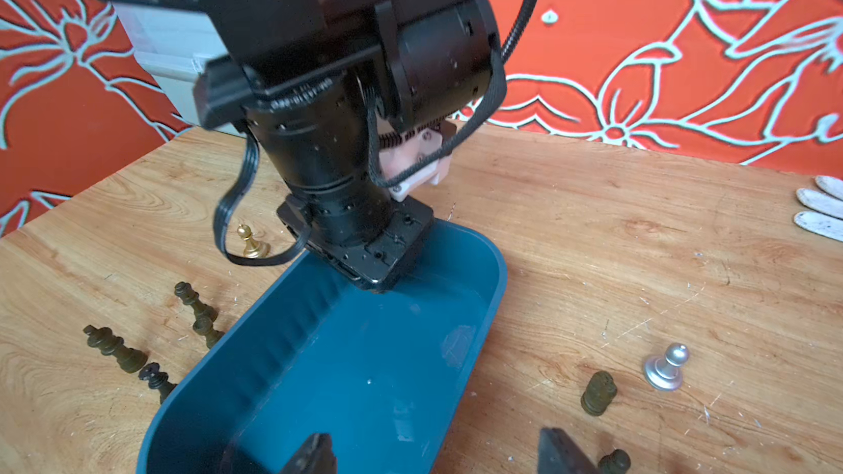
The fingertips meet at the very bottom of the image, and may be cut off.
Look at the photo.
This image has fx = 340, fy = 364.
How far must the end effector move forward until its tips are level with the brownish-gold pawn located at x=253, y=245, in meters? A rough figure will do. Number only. 0.30
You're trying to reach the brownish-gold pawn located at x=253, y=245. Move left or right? left
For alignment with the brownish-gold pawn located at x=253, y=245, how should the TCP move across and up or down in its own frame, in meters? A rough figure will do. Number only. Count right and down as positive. [-0.21, 0.08]
